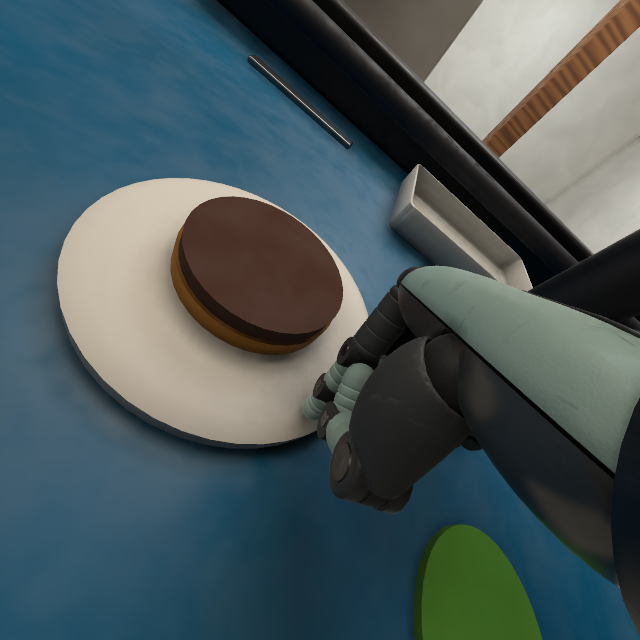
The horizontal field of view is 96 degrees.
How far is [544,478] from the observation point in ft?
0.15

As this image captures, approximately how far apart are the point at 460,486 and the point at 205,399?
0.691ft

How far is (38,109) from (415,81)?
54.1 centimetres

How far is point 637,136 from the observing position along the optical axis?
2.88m

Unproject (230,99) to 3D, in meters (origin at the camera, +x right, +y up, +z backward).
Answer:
(-0.109, 0.269, -0.351)

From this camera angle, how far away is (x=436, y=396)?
71 millimetres

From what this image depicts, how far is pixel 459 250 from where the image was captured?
1.298 ft

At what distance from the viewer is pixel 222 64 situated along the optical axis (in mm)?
390

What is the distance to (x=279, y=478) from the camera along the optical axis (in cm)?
15.8

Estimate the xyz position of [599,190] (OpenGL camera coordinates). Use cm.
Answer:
(281.1, 130.3, -289.0)

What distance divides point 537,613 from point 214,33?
746 mm

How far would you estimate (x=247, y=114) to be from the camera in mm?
355

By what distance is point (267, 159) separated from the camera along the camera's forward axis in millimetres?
326

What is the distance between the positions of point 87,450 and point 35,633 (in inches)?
2.17

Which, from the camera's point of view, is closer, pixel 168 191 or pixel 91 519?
pixel 91 519

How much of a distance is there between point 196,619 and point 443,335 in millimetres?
146

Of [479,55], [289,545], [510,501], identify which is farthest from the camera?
[479,55]

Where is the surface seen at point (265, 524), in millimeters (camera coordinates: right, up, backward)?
(-27, -102, -144)

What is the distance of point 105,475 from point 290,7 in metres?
0.63

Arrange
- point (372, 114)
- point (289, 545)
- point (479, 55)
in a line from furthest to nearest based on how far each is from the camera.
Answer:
point (479, 55)
point (372, 114)
point (289, 545)

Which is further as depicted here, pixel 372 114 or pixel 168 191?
pixel 372 114

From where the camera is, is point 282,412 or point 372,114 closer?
point 282,412

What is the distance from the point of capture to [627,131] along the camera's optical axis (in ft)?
9.44
